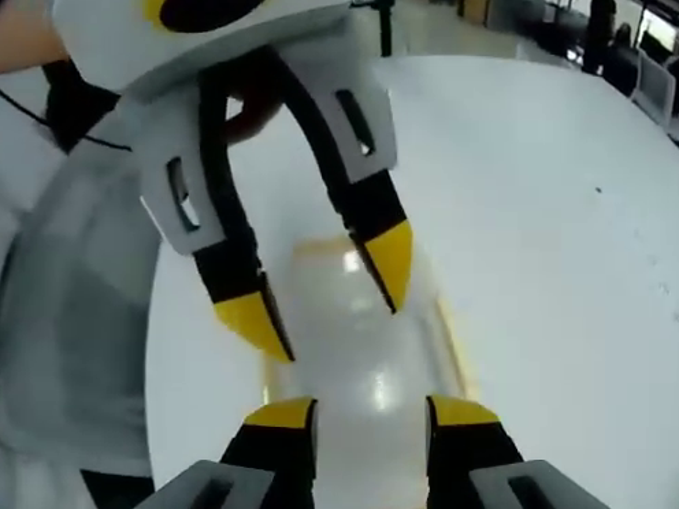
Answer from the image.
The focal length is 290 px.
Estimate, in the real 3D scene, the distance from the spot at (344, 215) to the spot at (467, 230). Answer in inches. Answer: Approximately 7.9 in.
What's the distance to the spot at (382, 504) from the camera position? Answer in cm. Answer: Approximately 15.1 cm.
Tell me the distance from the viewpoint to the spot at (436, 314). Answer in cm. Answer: Approximately 22.9 cm.
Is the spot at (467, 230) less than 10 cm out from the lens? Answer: Nope.
